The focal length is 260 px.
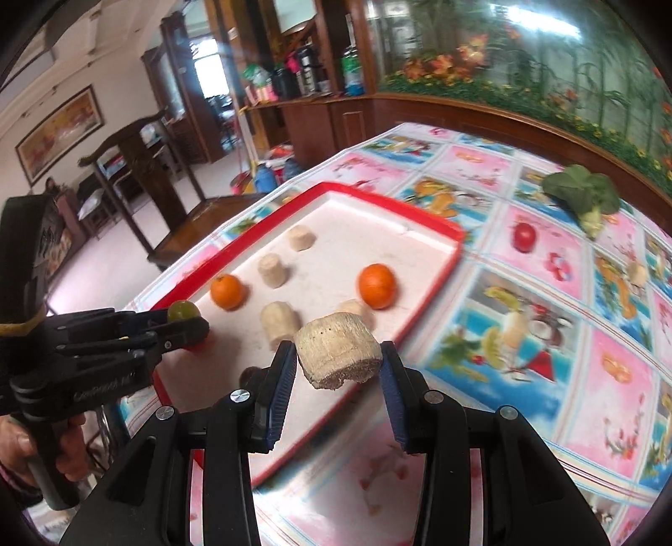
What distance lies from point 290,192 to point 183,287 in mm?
205

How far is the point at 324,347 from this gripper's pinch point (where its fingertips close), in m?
0.03

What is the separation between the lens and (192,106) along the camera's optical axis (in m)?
2.48

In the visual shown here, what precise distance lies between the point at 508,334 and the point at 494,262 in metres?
0.08

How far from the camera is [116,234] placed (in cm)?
228.4

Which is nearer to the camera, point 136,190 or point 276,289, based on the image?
point 276,289

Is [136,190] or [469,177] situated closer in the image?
[469,177]

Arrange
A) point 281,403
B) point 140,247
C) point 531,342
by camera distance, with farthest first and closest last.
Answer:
point 140,247 > point 531,342 > point 281,403

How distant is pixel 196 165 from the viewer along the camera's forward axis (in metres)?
3.19

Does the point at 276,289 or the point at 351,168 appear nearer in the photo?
the point at 276,289

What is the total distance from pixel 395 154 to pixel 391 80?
3.413 ft

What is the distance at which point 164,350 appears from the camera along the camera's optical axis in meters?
0.12

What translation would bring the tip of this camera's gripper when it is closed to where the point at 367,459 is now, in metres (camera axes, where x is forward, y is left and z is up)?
(0.007, -0.020, -0.079)

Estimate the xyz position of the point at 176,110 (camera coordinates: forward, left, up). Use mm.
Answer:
(2795, 2433, 2625)

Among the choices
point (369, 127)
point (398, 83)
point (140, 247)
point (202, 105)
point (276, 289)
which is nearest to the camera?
point (276, 289)

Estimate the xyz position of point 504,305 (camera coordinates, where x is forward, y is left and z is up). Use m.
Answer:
(0.192, -0.151, -0.022)

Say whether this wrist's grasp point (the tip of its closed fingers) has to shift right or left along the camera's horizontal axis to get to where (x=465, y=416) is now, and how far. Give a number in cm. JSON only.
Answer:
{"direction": "right", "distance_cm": 3.9}

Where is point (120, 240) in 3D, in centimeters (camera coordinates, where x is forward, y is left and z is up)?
(213.5, 238.3, 44.6)

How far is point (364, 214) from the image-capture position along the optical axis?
0.996 ft

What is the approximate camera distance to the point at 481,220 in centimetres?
27.1

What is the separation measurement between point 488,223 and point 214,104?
161.51 inches

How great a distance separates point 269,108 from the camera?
5.452 feet

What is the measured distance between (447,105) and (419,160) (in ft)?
2.85

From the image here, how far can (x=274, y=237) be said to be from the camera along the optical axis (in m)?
0.30

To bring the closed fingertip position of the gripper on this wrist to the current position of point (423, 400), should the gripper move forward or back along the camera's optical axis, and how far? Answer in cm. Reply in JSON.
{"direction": "back", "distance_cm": 5.5}

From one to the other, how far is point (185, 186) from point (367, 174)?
310.3 cm

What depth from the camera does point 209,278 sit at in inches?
10.16
